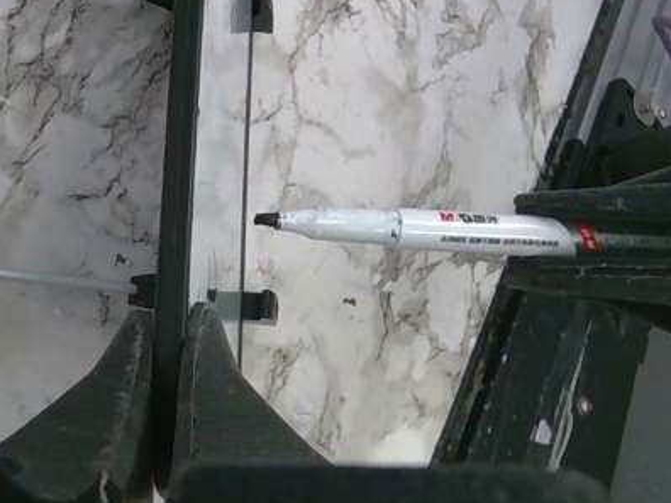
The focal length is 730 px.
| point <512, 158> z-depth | 53.7 centimeters |
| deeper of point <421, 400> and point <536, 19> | Point <536, 19> |
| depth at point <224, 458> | 7.6 centimeters |
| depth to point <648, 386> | 57.7 centimeters |
